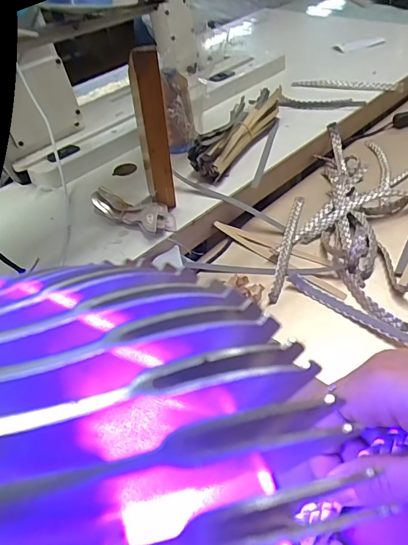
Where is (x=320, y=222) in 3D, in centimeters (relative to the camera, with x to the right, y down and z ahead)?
(14.4, -6.2, 53.3)

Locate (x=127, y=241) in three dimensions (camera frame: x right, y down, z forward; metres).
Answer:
(-0.090, -0.036, 0.509)

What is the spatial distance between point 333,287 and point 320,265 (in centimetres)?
3.5

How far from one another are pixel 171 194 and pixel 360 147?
0.316 meters

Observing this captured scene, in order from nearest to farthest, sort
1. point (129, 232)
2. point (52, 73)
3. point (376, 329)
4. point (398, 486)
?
point (398, 486)
point (376, 329)
point (129, 232)
point (52, 73)

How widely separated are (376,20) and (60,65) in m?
0.775

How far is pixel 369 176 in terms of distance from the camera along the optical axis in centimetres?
58.9

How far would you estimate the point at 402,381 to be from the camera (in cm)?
18.7

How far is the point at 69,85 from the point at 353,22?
30.03 inches

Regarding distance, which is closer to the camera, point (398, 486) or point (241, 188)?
point (398, 486)

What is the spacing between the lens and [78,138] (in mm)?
702

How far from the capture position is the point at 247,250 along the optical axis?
0.528m

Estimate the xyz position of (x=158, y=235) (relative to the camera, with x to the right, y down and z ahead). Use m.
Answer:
(-0.054, -0.044, 0.510)

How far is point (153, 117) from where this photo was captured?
460mm

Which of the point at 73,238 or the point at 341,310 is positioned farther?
the point at 73,238

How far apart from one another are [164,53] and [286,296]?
1.922ft

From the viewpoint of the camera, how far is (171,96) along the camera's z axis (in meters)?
0.567

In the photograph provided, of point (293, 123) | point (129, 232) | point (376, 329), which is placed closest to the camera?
point (376, 329)

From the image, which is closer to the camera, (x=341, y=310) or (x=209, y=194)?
(x=341, y=310)

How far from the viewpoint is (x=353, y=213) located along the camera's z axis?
524mm

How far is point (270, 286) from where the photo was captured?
1.536ft

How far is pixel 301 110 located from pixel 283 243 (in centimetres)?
31.8

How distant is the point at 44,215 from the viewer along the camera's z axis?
57.1 centimetres
